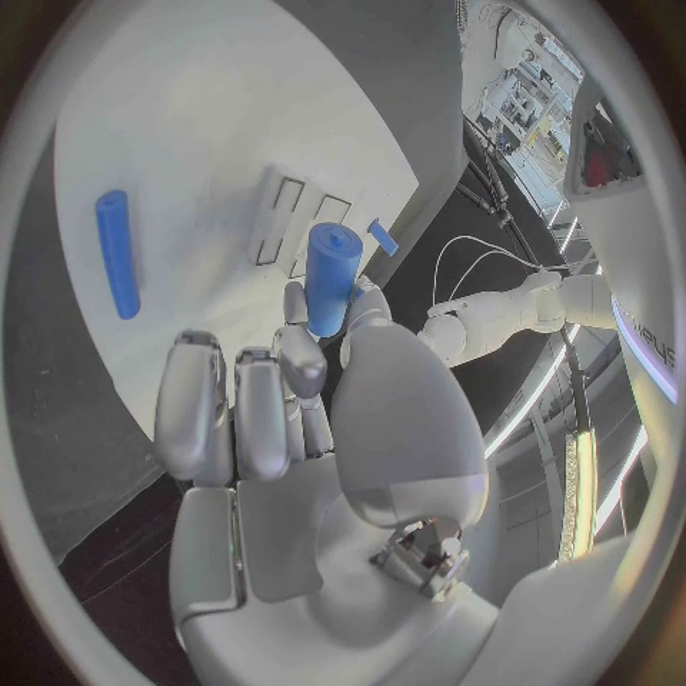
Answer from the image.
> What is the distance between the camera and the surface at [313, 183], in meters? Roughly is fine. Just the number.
0.13
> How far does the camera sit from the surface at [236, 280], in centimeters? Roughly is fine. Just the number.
14
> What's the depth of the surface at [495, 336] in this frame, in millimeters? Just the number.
312
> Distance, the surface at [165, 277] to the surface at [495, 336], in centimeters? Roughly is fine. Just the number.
48
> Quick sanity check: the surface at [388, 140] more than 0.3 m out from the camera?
no
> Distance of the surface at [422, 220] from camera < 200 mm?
no
